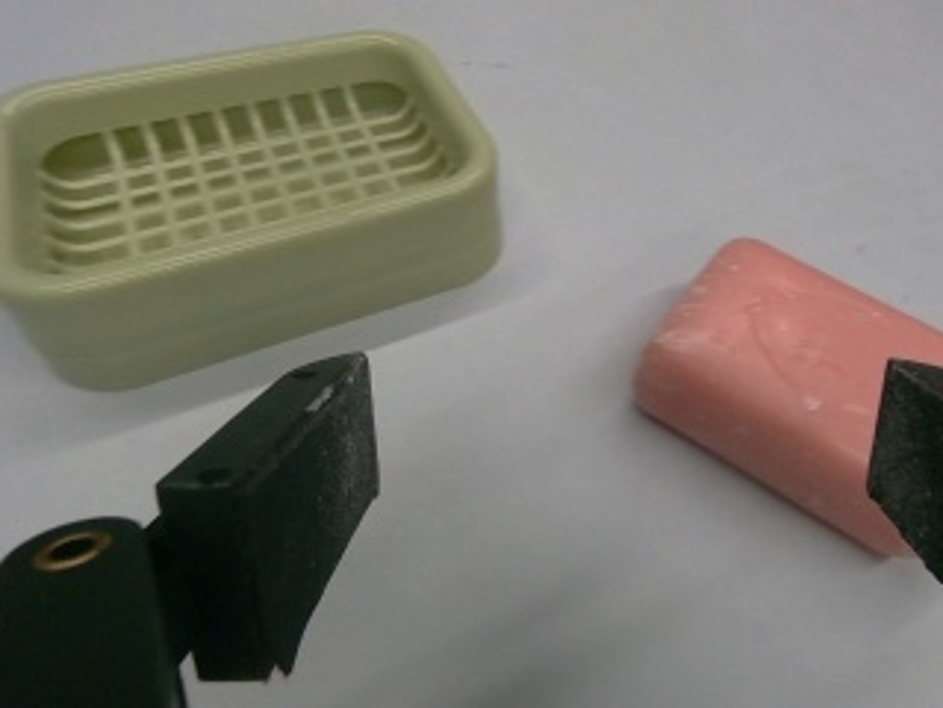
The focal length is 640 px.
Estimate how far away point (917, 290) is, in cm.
20.2
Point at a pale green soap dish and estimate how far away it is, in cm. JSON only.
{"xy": [231, 296], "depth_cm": 15.2}
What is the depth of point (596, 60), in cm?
26.3
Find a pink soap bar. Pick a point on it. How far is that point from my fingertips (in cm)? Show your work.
Where the fingertips would meet: at (614, 397), depth ≈ 11.4 cm
Pink soap bar: at (791, 361), depth ≈ 14.3 cm
Ahead = object depth - fingertip depth = 14.3 - 11.4 = 2.9 cm
Right of the fingertips ≈ 4.2 cm
Down from the fingertips ≈ -0.6 cm
Total distance = √(ahead² + right² + down²) = √(2.9² + 4.2² + (-0.6)²) = 5.1 cm
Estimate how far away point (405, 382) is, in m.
0.17
